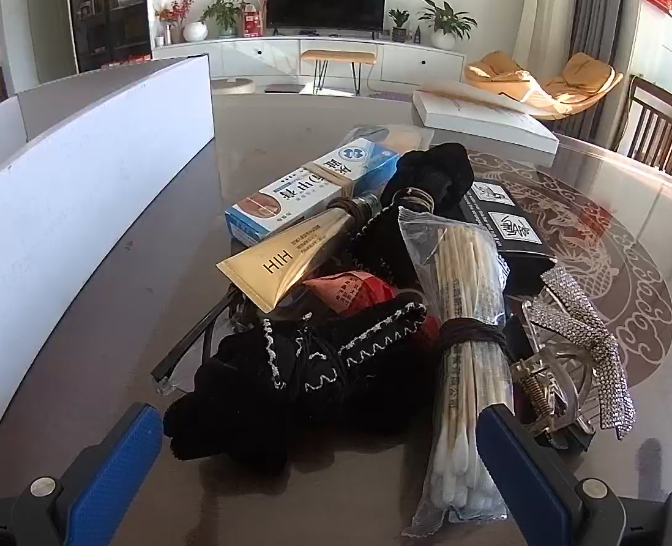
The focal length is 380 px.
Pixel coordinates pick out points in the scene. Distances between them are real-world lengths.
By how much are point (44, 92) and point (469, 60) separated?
2.925 meters

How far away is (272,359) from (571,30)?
3112 mm

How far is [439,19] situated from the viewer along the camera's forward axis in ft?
7.544

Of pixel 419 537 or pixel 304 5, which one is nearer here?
pixel 419 537

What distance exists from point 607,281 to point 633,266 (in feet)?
0.212

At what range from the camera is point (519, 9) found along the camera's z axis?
7.123 feet

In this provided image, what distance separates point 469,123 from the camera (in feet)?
1.581

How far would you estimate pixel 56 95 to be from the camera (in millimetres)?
361

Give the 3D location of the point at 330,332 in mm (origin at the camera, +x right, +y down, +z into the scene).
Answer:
(-2, 23, 144)

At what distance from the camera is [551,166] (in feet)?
1.452

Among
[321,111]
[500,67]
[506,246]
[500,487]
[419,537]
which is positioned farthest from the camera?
[500,67]

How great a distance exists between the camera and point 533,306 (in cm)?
17.0

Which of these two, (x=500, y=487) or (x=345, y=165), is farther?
(x=345, y=165)

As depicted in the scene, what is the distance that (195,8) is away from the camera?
7.794 ft

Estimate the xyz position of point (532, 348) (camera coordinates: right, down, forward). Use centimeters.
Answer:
(9.2, 3.3, 15.7)

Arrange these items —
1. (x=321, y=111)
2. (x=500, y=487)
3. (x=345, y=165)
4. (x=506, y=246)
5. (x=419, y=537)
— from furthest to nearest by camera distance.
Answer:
(x=321, y=111) > (x=345, y=165) > (x=506, y=246) > (x=419, y=537) > (x=500, y=487)

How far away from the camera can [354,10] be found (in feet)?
7.754

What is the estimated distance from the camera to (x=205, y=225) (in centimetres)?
27.7

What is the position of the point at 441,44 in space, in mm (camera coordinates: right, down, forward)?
(814, -1739, 2418)

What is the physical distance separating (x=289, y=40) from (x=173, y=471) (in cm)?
294.0

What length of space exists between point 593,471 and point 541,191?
313 mm

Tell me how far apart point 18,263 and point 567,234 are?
0.422 metres
